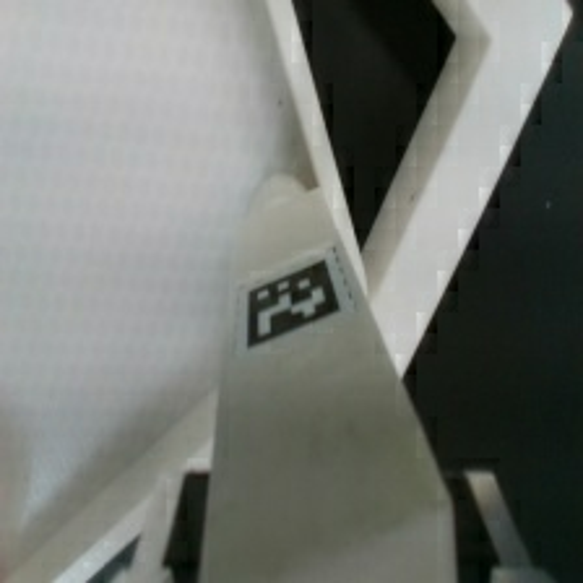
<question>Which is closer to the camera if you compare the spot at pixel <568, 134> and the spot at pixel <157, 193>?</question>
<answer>The spot at pixel <157, 193>, I think.</answer>
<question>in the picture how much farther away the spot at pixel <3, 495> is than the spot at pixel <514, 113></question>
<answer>Just about 2.5 cm.</answer>
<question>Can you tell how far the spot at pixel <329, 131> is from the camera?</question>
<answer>16.5 cm or so.</answer>
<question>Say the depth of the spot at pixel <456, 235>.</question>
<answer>Maybe 14.7 cm.</answer>
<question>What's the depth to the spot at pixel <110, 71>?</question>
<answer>That's 13.4 cm.</answer>
